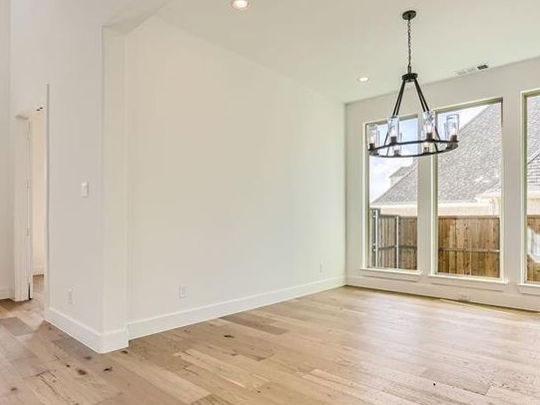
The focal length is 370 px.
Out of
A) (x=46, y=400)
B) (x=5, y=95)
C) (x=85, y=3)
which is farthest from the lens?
(x=5, y=95)

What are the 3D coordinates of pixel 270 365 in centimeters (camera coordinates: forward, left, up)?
(262, -1, -118)

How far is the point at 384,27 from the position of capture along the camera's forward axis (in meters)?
3.69

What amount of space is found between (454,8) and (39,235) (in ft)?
23.0

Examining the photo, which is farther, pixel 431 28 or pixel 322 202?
pixel 322 202

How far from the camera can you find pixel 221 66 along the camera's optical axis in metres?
4.10

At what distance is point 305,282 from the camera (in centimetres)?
513

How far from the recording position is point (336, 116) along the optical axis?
5878mm

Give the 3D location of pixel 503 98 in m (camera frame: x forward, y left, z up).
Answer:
(4.66, -2.83, 1.25)

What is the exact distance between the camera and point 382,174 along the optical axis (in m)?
5.74

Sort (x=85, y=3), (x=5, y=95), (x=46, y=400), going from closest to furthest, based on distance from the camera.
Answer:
(x=46, y=400) → (x=85, y=3) → (x=5, y=95)

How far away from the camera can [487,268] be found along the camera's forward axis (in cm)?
475

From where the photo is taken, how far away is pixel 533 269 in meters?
4.45

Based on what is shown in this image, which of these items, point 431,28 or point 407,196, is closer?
point 431,28

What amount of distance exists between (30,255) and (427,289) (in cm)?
524

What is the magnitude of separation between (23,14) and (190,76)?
2473 millimetres

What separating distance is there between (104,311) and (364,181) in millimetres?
4249

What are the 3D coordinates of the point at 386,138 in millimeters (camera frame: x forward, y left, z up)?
(3478, -1066, 580)

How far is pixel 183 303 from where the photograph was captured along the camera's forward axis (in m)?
3.58

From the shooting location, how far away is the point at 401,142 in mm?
3430

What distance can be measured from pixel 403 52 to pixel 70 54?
132 inches

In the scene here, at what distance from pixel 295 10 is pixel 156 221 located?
226 cm

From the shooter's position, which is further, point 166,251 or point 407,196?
point 407,196
